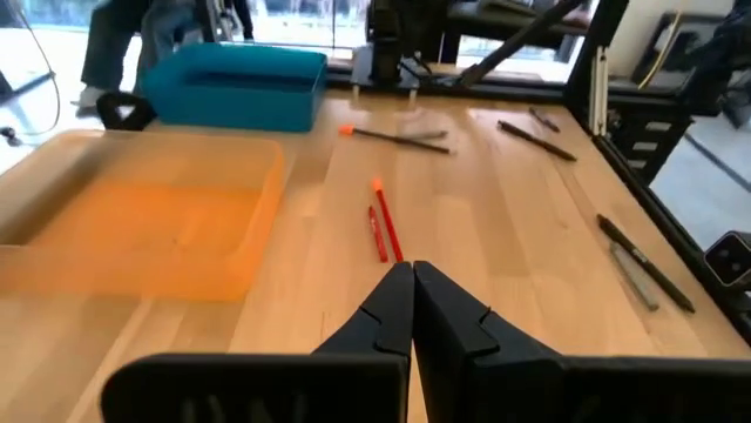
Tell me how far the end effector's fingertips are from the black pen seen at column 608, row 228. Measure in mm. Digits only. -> 437
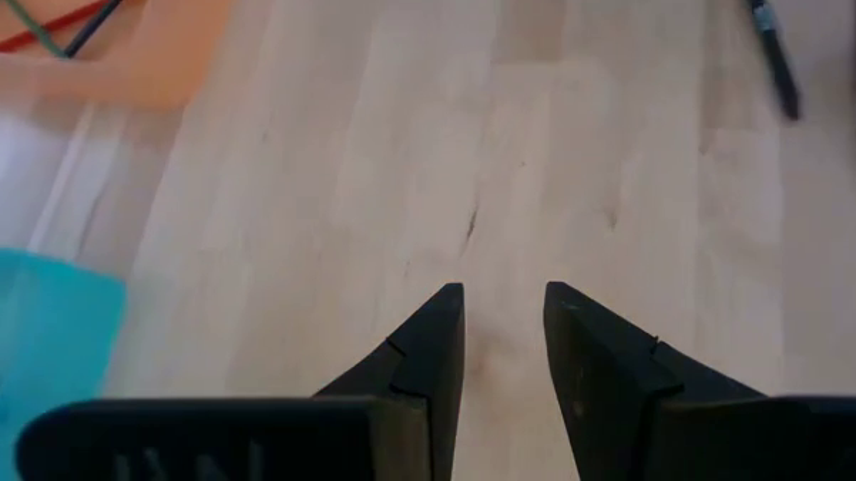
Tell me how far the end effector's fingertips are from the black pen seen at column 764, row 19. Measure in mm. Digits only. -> 318
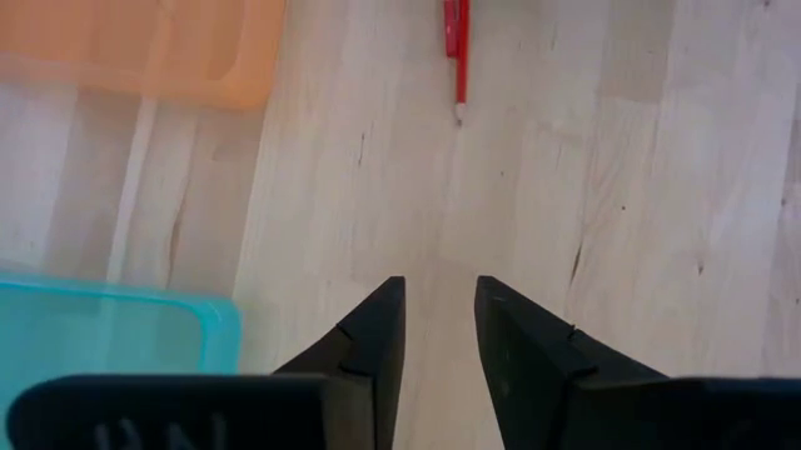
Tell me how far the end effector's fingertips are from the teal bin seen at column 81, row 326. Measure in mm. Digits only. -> 308
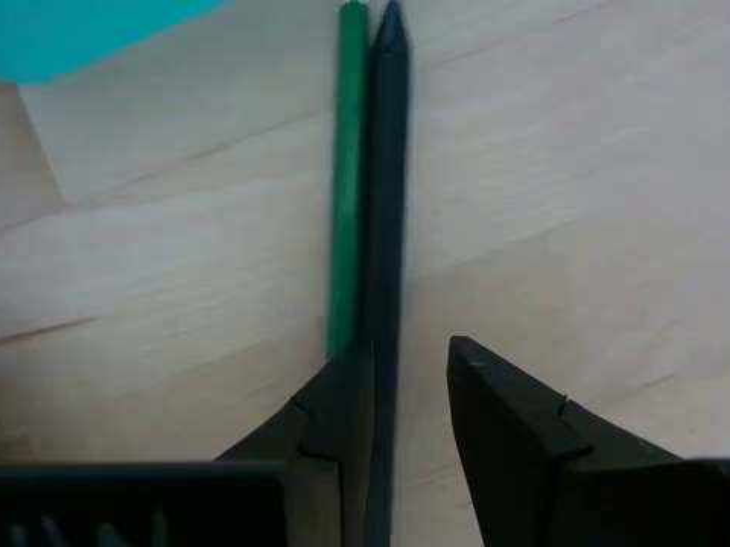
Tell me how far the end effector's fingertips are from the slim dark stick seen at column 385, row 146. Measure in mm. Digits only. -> 50
